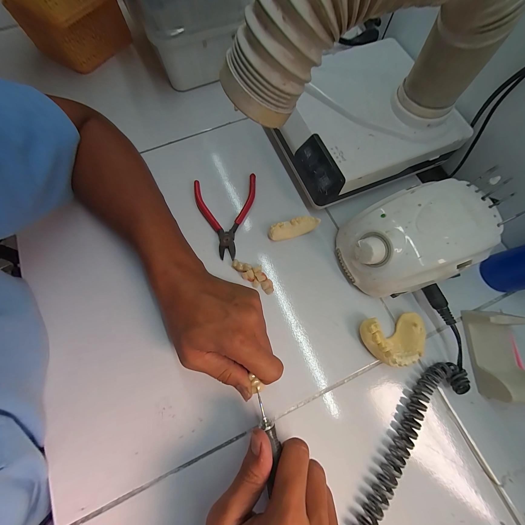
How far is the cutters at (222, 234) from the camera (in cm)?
30.3
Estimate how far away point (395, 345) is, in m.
0.237
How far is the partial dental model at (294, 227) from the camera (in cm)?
29.4
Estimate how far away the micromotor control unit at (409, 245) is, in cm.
25.4
